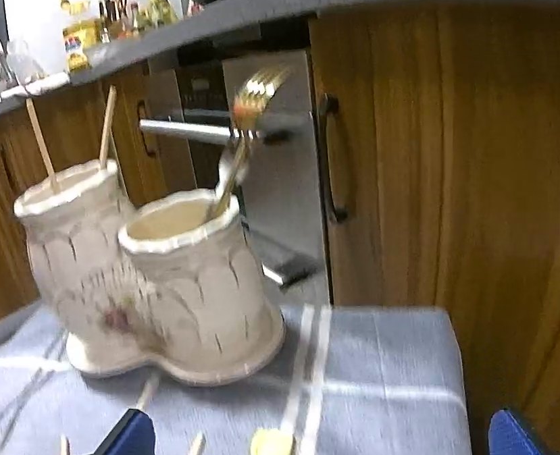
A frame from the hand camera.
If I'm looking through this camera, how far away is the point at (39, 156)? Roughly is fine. 118 centimeters
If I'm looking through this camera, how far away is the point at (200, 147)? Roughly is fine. 76 centimeters
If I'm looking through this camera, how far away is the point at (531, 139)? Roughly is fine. 27 centimeters
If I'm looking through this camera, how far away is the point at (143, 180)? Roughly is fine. 117 centimeters
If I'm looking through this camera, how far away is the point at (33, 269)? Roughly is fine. 26 centimeters
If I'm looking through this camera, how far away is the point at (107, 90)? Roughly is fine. 123 centimeters
